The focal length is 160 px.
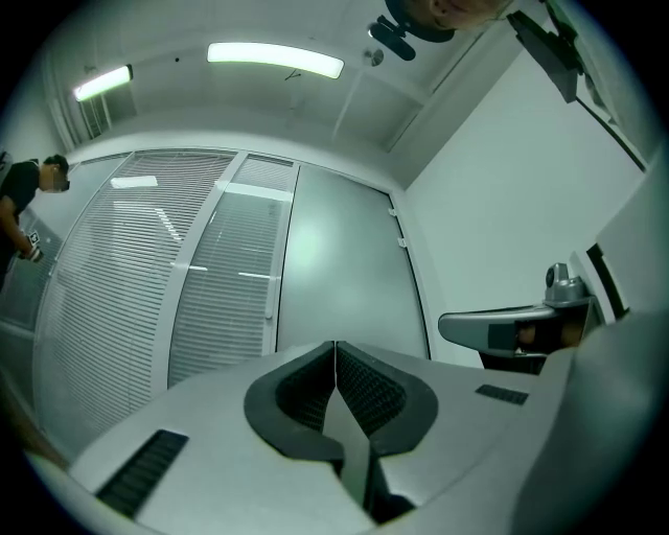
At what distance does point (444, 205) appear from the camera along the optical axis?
45.53 inches

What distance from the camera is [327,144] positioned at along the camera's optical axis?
1525mm

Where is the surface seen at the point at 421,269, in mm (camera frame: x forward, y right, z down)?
(1089, 659, 31)

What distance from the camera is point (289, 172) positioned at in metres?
1.08

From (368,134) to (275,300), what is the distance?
107.93 inches

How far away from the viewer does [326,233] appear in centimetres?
93.3

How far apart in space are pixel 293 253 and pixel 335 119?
7.680 feet

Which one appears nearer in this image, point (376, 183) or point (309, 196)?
point (309, 196)

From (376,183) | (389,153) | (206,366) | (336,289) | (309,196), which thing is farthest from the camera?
(389,153)

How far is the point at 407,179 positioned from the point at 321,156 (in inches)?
48.61

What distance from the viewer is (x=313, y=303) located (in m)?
0.72

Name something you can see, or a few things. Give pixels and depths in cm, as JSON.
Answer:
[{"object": "door", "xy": [345, 272], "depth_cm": 85.9}]

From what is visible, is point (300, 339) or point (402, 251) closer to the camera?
point (300, 339)

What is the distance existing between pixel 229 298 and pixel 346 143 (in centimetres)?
212.9

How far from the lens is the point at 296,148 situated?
126.7 cm

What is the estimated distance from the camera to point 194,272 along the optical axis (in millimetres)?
568

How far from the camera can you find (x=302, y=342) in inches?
24.58

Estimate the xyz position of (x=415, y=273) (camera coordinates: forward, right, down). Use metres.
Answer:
(1.046, 0.582, 0.059)
